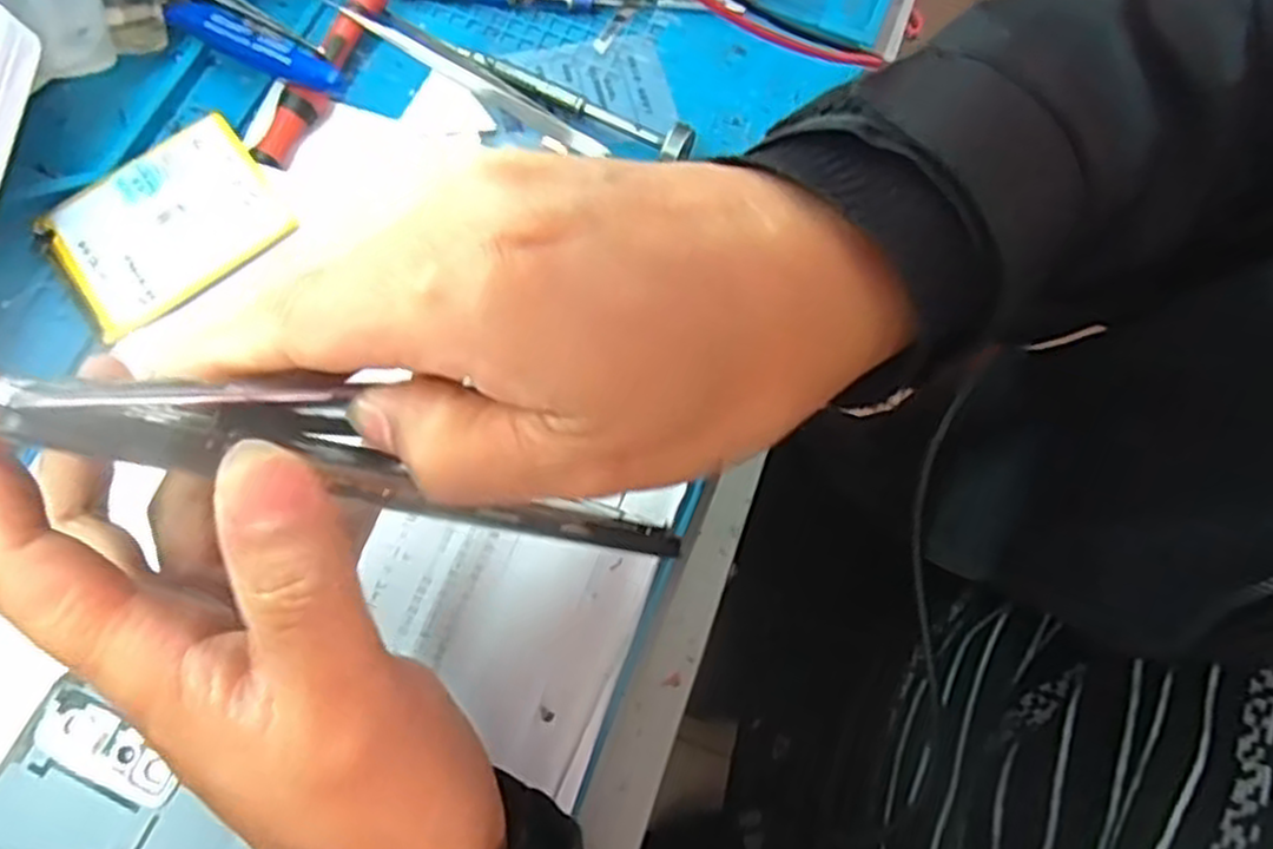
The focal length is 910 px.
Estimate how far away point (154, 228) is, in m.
0.337
